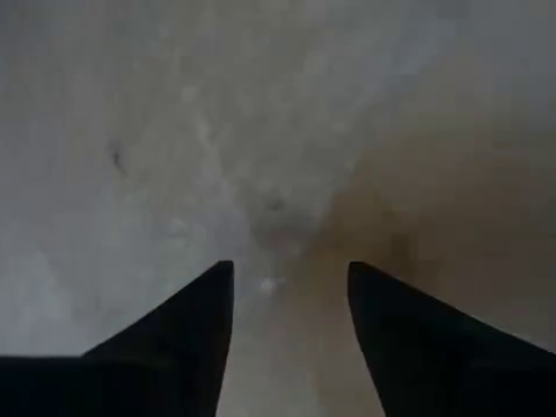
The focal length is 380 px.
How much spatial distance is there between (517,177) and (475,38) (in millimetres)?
35

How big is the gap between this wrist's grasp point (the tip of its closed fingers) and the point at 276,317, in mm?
15

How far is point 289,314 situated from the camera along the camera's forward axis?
0.376ft

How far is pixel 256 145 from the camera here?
0.368 feet

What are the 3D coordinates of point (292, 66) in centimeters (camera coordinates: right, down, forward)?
(0.4, -4.0, 10.6)

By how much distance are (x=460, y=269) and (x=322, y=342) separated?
0.043 meters

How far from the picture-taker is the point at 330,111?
10.4 centimetres

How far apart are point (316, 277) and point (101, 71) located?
101mm

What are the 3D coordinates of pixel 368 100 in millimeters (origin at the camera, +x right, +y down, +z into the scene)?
(24, -29, 101)

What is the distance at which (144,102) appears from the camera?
0.123 metres

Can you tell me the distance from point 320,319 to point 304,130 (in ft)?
0.182

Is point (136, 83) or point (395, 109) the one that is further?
point (136, 83)

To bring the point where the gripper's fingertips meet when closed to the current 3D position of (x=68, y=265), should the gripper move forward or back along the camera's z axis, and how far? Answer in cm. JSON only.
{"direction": "forward", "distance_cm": 3.1}

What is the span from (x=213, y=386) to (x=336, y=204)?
2.23 inches

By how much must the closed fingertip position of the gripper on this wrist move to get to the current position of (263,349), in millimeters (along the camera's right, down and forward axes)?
(-8, 24, 8)

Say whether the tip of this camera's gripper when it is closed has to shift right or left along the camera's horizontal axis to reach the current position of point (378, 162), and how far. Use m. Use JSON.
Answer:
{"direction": "right", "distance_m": 0.023}

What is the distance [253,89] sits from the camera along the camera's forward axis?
0.362 feet

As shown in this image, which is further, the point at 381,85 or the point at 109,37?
the point at 109,37

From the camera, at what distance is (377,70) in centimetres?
9.9

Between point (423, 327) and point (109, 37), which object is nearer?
point (423, 327)

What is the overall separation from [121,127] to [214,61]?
4.1 centimetres

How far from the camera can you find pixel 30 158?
0.142 metres

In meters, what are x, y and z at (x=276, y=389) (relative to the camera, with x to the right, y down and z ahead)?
(-0.001, 0.057, 0.118)

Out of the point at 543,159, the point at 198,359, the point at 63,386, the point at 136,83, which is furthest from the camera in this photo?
the point at 136,83

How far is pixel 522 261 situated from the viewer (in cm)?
9.4

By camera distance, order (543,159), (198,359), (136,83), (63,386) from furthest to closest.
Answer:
1. (136,83)
2. (543,159)
3. (198,359)
4. (63,386)

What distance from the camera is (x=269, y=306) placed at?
116 mm
